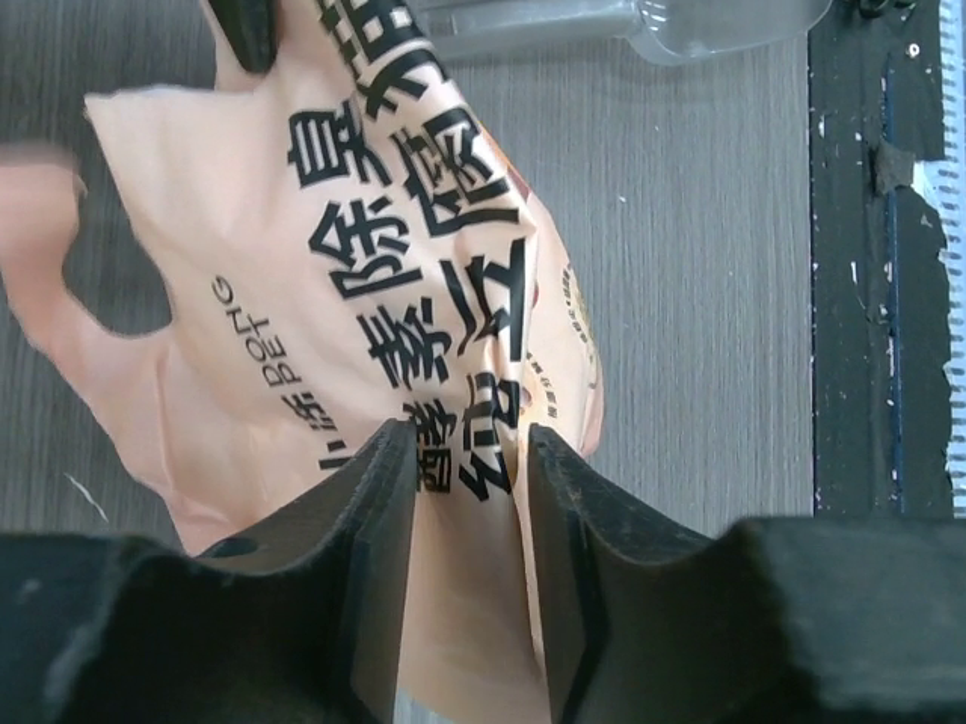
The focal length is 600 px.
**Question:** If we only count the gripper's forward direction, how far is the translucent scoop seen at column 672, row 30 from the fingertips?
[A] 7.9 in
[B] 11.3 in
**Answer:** B

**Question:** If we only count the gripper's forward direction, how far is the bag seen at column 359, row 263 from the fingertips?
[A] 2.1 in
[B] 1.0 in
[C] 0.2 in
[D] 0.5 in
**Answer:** B

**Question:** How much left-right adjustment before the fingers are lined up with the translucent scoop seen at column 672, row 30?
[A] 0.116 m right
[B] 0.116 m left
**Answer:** A

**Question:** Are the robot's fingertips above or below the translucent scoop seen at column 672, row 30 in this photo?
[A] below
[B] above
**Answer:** A

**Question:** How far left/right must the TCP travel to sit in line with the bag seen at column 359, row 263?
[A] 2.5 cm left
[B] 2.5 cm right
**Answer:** A

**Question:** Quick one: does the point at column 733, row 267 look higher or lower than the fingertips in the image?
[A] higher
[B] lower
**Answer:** A

